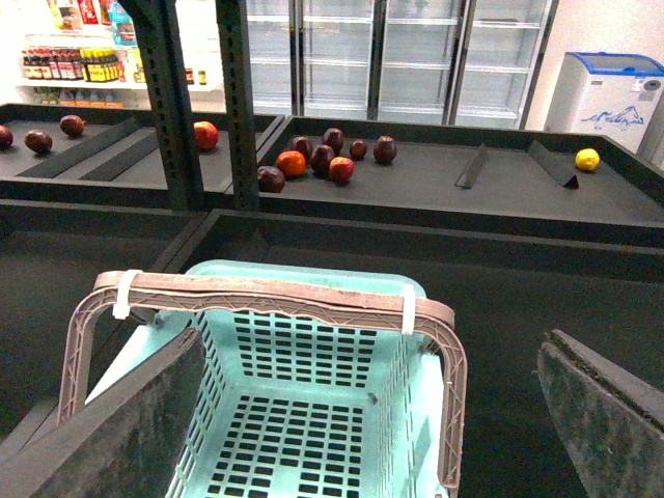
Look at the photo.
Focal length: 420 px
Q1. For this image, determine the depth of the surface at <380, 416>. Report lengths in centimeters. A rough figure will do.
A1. About 54 centimeters.

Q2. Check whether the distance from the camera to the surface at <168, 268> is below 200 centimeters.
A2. Yes.

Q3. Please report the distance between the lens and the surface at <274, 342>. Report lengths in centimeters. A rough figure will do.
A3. About 55 centimeters.

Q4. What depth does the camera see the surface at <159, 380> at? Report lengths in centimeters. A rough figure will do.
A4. About 8 centimeters.

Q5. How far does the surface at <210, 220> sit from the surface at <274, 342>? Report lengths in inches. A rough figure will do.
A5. About 16 inches.

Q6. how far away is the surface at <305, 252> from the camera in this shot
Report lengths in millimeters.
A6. About 910 millimeters.

